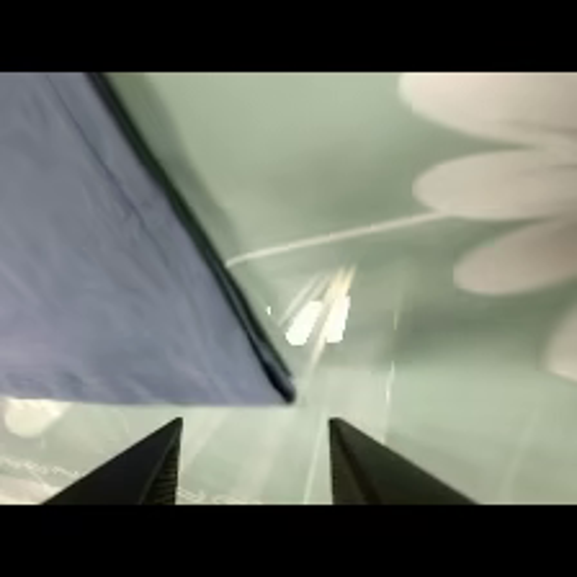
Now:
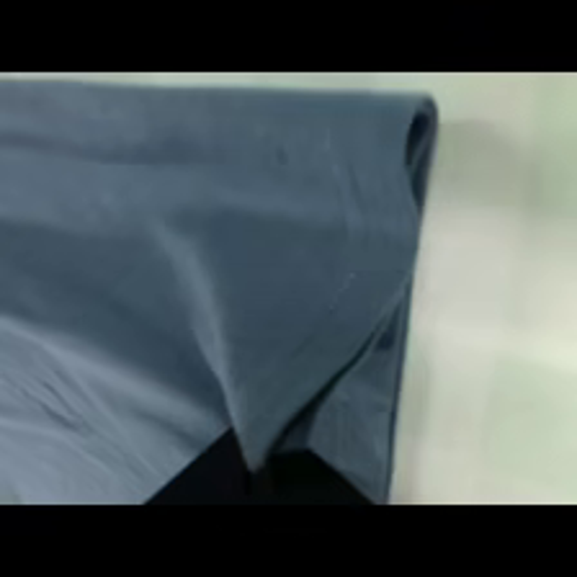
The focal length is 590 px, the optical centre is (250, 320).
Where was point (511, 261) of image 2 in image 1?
out of view
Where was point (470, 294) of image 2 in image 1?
out of view
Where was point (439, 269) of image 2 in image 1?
out of view
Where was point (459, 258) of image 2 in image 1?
out of view
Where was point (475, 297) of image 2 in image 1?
out of view
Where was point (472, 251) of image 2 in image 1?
out of view
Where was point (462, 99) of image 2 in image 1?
out of view
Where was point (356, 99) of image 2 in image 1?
out of view
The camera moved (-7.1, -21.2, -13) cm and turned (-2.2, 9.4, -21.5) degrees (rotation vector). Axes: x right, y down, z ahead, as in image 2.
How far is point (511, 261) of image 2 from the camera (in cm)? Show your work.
Match in image 1: out of view, so can't triangulate
Depth ≈ 15.8 cm
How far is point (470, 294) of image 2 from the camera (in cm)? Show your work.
Match in image 1: out of view, so can't triangulate
Depth ≈ 16.9 cm
